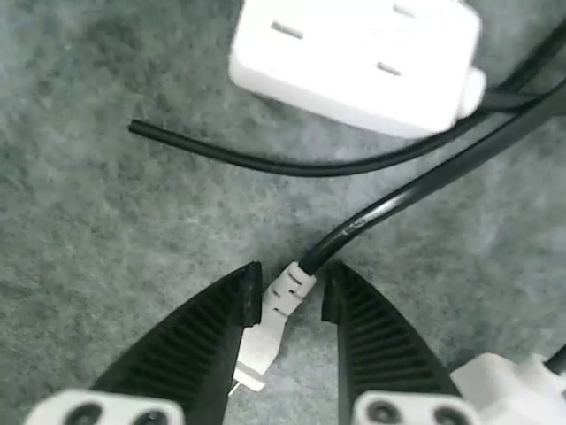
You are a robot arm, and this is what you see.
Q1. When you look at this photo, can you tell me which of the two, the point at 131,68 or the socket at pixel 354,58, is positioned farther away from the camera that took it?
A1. The point at 131,68

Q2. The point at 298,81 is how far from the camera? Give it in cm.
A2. ~9.5 cm

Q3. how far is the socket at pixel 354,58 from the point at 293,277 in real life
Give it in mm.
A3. ~67 mm

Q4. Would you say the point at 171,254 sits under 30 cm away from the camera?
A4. Yes

